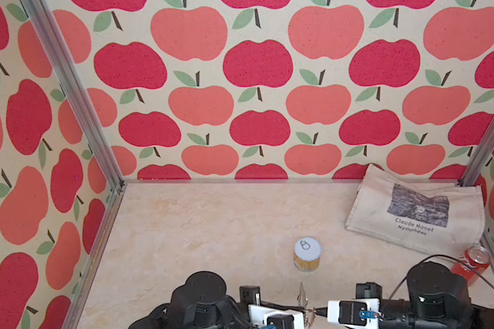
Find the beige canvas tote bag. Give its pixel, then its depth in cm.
(439, 220), 102.1 cm
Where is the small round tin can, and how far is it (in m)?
(307, 252), 0.994 m
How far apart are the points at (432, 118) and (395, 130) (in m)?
0.110
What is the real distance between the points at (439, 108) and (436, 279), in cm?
77.1
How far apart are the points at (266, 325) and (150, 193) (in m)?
0.844
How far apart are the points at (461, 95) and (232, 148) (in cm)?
69.1
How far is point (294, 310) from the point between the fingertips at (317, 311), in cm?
9.8
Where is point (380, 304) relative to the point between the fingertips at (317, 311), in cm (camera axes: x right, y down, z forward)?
8.7, -2.8, -6.6
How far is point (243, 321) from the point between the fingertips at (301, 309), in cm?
11.9
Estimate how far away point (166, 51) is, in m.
0.955
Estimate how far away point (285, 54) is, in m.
0.966
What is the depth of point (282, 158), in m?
1.211
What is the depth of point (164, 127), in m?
1.124
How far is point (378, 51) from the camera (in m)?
0.963
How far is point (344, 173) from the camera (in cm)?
126.7
